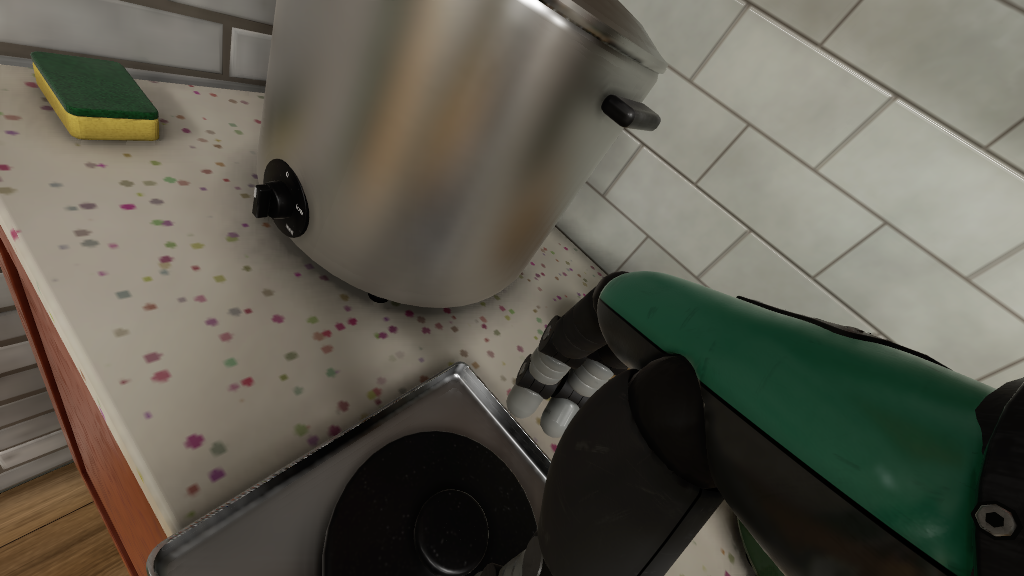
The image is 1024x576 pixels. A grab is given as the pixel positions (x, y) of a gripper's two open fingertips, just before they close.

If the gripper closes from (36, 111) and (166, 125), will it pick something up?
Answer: Yes

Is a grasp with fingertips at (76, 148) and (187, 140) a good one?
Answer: No

